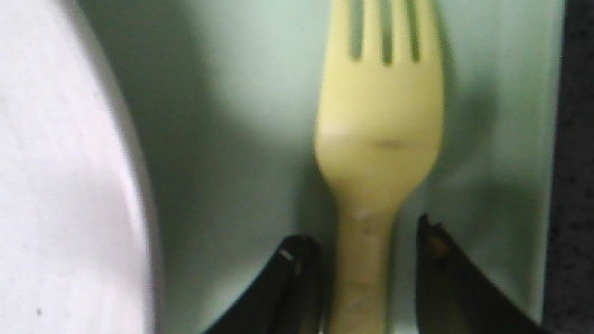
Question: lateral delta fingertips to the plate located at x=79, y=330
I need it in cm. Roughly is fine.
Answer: 6 centimeters left

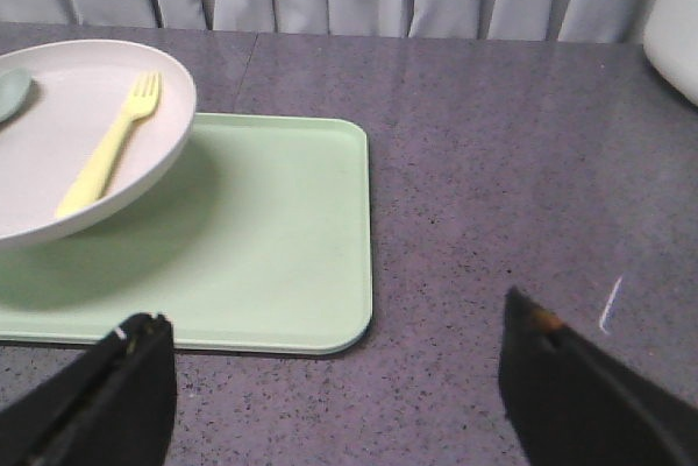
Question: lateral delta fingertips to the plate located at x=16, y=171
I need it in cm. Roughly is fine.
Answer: 24 centimeters left

